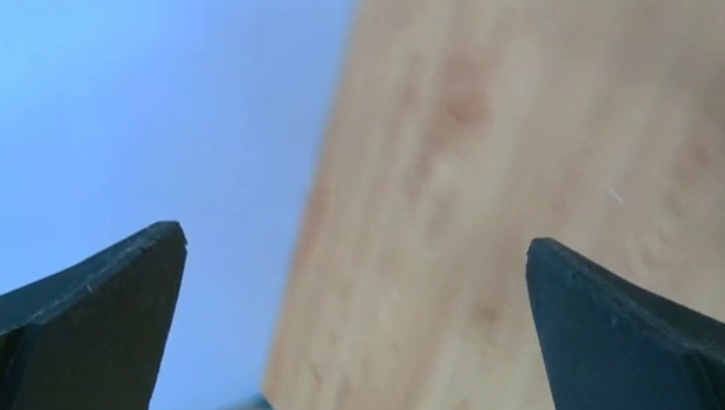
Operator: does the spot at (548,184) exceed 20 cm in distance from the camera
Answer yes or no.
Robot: Yes
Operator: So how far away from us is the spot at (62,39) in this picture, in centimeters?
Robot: 40.5 cm
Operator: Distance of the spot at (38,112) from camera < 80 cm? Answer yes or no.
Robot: Yes
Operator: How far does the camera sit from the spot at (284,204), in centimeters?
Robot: 62.1 cm
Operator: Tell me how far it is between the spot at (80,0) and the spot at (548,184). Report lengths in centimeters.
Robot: 35.0 cm
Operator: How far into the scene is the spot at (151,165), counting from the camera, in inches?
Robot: 19.6 in
